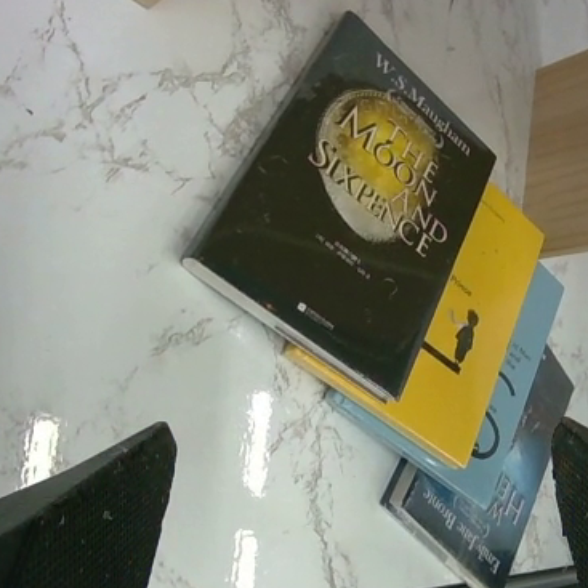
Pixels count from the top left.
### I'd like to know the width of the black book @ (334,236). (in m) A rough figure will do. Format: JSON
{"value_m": 0.15}

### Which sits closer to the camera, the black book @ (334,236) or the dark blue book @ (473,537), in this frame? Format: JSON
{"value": "black book"}

